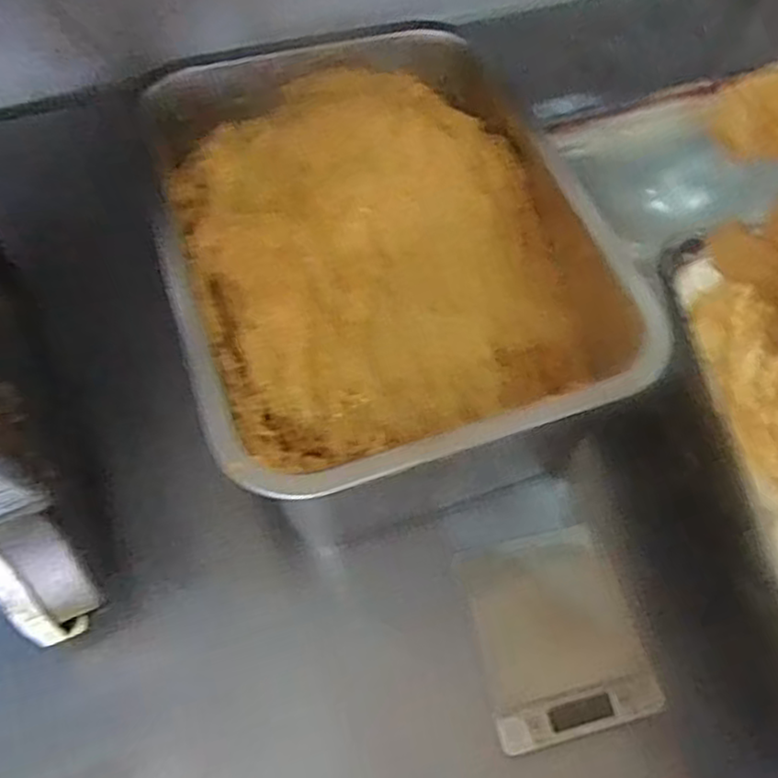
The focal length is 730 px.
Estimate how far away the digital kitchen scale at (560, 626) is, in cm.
46.4
